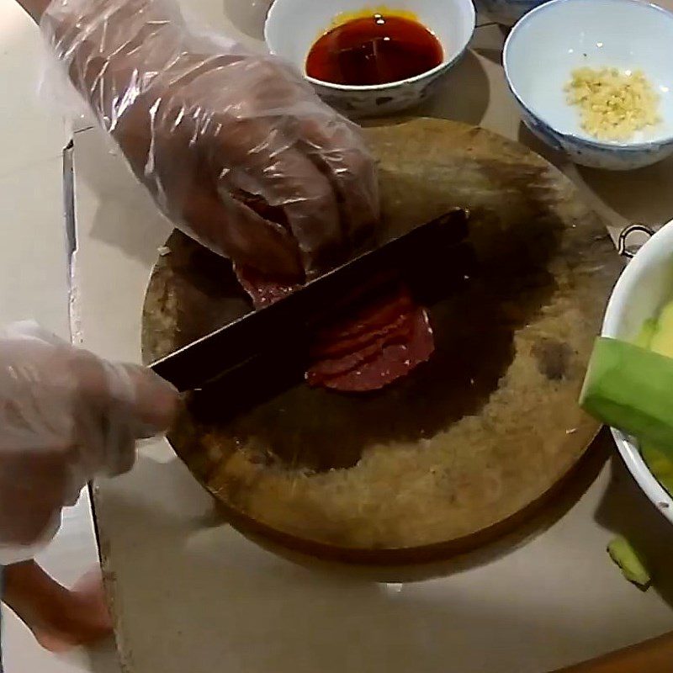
The estimated length of the minced garlic is 67 mm.
The width of the minced garlic is 47 mm.
Looking through the camera, the knife is about 830 mm away.
The range from the camera to the minced garlic is 934 mm.
